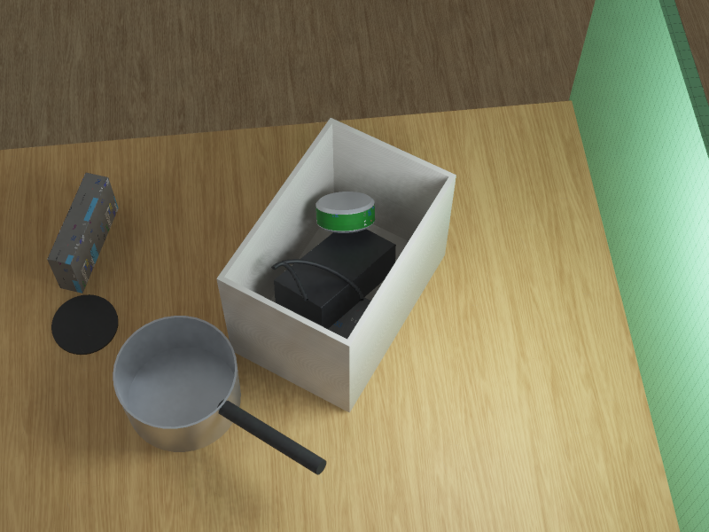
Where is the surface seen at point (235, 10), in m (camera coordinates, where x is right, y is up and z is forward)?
(-0.319, 0.685, 3.115)

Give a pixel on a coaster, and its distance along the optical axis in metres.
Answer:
(84, 324), 1.730 metres

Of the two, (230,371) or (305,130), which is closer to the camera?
(230,371)

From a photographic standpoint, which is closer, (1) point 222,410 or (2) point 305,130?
(1) point 222,410

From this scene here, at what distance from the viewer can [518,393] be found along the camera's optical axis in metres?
1.68

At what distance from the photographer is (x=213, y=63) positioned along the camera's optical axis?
302.5 centimetres

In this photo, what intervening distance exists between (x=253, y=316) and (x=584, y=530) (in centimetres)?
53.5

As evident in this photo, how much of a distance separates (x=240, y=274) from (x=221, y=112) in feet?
4.72

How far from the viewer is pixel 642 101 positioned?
61.78 inches

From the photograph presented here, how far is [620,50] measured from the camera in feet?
5.40

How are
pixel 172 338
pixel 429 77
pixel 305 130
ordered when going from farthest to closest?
pixel 429 77 > pixel 305 130 > pixel 172 338

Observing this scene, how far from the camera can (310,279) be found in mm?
1612

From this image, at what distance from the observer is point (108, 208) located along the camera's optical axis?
179.0 cm

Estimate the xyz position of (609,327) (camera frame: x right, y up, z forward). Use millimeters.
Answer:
(380, -92, 1735)

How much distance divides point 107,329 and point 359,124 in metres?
0.53

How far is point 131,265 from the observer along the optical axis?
1.78 metres

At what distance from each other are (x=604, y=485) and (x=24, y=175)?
3.341 feet

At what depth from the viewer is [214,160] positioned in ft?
6.17
